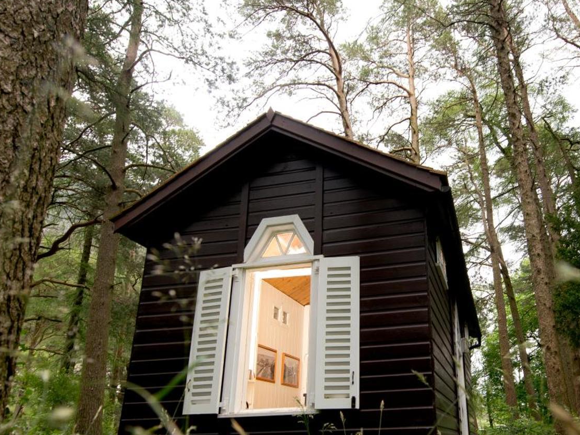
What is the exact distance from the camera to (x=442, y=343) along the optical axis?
6.26 m

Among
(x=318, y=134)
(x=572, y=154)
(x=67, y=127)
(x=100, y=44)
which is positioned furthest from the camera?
(x=572, y=154)

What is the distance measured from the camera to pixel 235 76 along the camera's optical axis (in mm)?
12076

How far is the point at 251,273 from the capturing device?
625 cm

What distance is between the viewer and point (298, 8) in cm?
1416

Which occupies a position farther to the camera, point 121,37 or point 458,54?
point 458,54

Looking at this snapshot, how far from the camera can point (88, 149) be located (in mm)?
11431

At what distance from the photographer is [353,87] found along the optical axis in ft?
49.5

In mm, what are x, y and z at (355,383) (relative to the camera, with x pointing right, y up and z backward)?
(670, -1683, -5074)

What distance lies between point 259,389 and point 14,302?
6.20m

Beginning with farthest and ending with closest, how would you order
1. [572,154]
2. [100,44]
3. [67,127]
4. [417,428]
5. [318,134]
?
[572,154], [67,127], [100,44], [318,134], [417,428]

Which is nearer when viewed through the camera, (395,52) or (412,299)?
(412,299)

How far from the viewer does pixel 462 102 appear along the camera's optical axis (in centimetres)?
1560

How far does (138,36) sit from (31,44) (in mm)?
10388

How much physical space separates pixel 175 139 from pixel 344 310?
438 inches

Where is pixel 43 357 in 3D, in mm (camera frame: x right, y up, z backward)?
(-712, -414, -1575)

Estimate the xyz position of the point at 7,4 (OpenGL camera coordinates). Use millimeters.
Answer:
(-1190, 900, -2418)

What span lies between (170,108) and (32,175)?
11.0 meters

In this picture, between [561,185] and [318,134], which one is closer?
[318,134]

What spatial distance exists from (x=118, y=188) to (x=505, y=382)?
12.2 m

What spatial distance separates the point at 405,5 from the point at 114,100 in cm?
740

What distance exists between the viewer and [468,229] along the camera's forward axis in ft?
57.7

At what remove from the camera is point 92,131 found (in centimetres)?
1190
